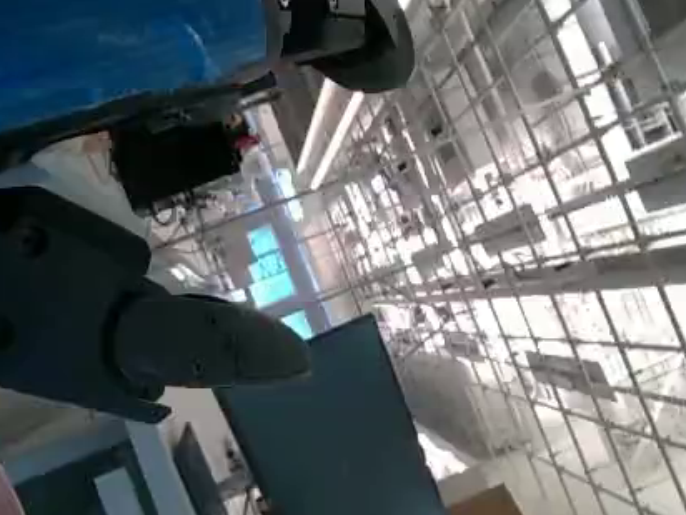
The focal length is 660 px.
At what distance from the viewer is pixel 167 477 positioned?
1043 millimetres

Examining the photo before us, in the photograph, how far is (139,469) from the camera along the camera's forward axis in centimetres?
104.4

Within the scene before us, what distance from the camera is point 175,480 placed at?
1.04m

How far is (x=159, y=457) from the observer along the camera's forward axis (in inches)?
41.10
